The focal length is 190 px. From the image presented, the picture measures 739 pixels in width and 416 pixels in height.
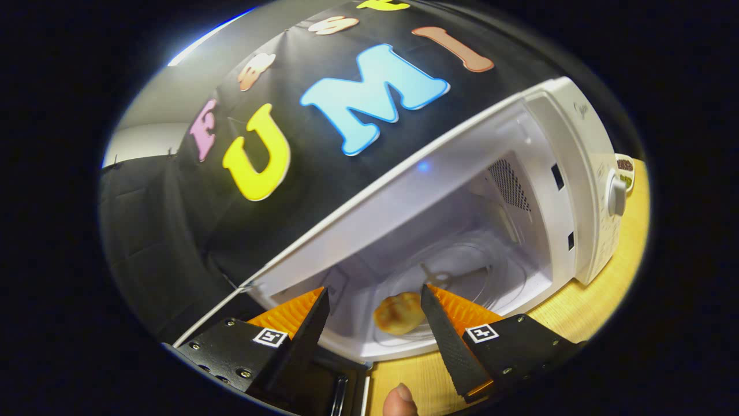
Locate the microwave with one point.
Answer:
(583, 150)

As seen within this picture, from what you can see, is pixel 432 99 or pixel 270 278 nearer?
pixel 270 278

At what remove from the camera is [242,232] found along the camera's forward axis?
0.577m

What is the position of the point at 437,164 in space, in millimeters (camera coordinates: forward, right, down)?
(103, 36, -34)

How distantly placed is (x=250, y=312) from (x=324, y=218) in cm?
64.4

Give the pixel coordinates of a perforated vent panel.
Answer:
(511,185)

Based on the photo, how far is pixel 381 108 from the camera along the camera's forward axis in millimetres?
398

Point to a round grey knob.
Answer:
(616, 197)

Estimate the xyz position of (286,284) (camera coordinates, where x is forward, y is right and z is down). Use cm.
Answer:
(15.2, -8.2, 7.3)

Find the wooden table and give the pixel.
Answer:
(612,272)

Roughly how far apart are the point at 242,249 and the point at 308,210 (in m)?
0.368

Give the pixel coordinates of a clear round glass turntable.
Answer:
(496, 272)

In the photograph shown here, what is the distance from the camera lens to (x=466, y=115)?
369 millimetres

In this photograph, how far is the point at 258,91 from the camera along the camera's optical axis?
44.5 centimetres

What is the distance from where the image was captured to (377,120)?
414mm

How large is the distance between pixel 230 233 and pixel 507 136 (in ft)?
2.731

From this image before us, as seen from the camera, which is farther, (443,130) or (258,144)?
(258,144)

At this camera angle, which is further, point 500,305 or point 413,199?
point 500,305

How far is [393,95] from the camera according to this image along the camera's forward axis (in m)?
0.379

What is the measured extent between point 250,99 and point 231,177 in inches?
14.00

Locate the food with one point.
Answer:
(398, 313)

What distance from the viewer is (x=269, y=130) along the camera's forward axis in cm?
47.4

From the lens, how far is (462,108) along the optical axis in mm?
364
